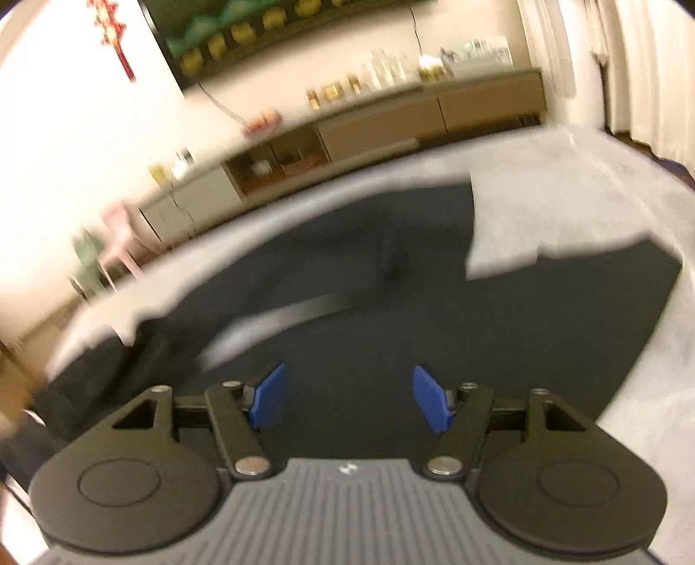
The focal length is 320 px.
Of the surface at (431, 118) and the surface at (265, 152), the more distant from the viewpoint is the surface at (265, 152).
In this image, the depth of the surface at (376, 43) is roughly 1.39 m.
The camera is separated from the surface at (427, 491) by 0.05 m.
Relative to the camera, the surface at (590, 302) sits at a depth of 0.21 m.
